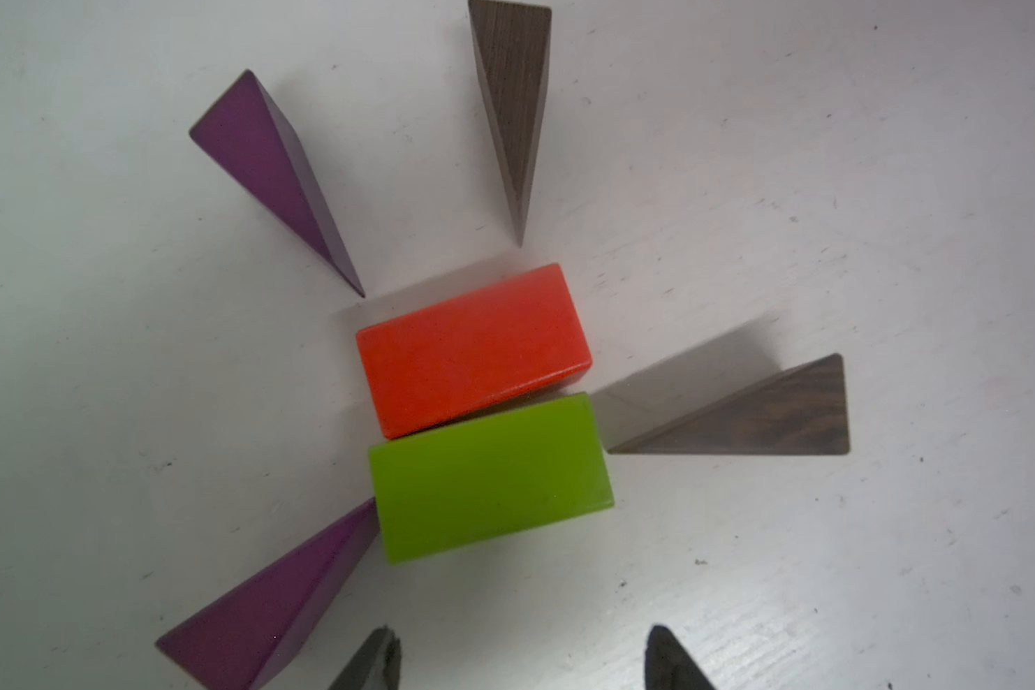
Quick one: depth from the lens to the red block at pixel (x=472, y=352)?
128 millimetres.
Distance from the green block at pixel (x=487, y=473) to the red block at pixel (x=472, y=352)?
31 millimetres.
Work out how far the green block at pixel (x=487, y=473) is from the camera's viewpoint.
122 millimetres.
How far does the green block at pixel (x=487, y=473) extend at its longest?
60 millimetres.
